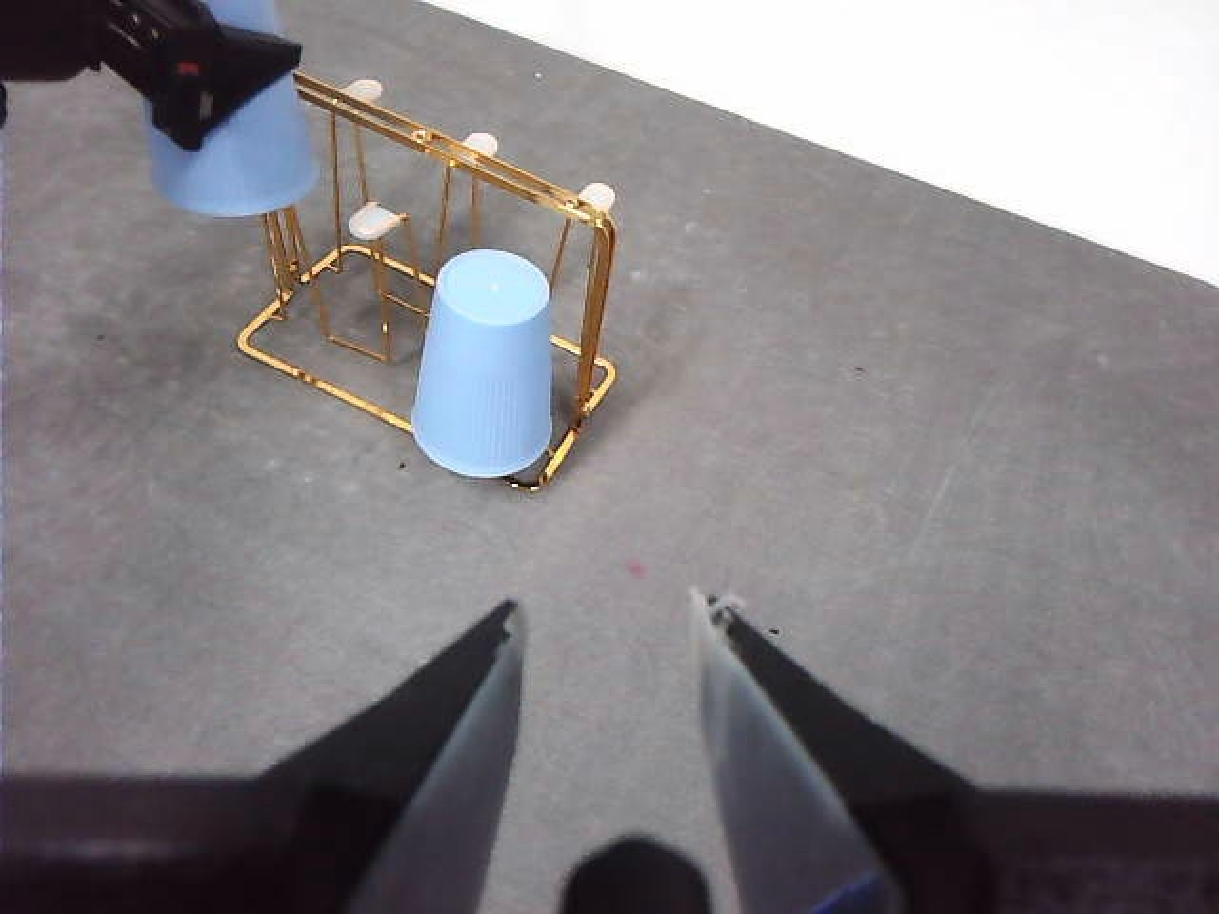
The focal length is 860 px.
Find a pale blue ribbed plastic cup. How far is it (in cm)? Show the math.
Pixel: (480, 417)
Opposite edges: (481, 250), (481, 476)
Size in the image = 476 − 250 = 226 px
True size ≈ 12.7 cm
Depth = focal length × true size ÷ size in the image = 860 × 12.7 ÷ 226 = 48.3 cm
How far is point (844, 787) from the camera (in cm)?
8.0
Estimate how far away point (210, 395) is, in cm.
53.2
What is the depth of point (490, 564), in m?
0.498
